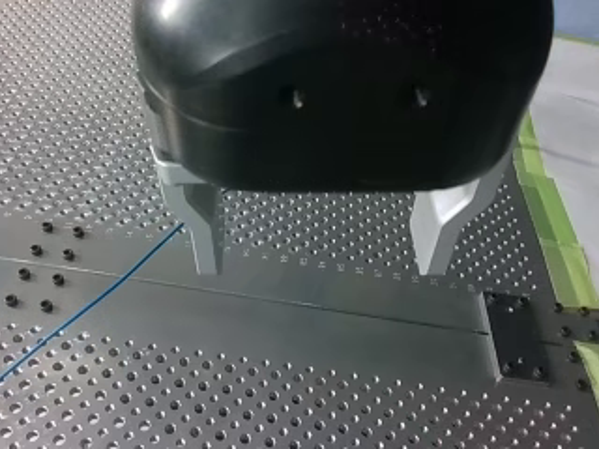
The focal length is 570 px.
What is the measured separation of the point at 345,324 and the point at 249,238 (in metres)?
0.14

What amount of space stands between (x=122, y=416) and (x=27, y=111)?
0.41m

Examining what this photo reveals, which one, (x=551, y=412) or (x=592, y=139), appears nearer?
(x=551, y=412)

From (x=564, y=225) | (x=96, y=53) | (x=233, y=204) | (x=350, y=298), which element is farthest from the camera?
(x=96, y=53)

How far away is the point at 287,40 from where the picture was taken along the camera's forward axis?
0.254ft

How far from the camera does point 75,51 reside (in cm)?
76.8

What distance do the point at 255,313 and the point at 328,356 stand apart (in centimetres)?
7.9

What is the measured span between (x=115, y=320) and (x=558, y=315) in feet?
1.46

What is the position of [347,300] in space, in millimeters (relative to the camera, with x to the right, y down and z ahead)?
(47, 75, 563)

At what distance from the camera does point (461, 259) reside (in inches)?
24.84

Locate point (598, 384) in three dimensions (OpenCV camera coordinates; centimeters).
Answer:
(28.3, 15.2, 55.0)

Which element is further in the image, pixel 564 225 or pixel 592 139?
pixel 592 139

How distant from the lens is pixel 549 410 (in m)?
0.52

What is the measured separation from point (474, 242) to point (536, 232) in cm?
8.6

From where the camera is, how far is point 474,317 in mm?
578

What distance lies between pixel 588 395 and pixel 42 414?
1.580 feet

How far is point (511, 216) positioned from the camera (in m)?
0.70

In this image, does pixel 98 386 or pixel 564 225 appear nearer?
pixel 98 386

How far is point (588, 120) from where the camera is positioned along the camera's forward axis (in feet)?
2.96

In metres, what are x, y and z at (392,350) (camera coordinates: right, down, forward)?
(0.086, 0.118, 0.532)

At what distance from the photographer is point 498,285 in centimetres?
61.5

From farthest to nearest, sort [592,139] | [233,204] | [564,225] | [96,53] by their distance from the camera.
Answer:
[592,139]
[96,53]
[564,225]
[233,204]

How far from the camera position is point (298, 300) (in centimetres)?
55.2
